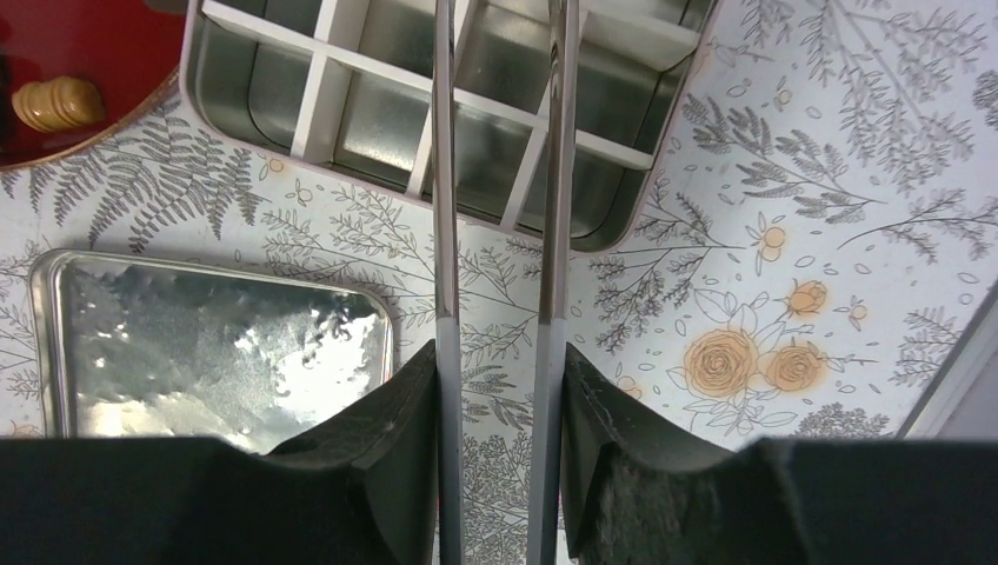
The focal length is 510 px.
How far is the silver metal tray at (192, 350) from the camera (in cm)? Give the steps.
Actual size ~ 19.0 cm
Edges: (39, 341), (390, 369)
Size in the image = sqrt((390 - 39)**2 + (369 - 341)**2) = 352 px
Distance from the camera = focal length * actual size / size in the image = 510 * 19.0 / 352 = 27.5 cm
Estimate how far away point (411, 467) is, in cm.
9.0
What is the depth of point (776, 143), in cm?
24.6
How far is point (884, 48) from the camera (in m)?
0.236
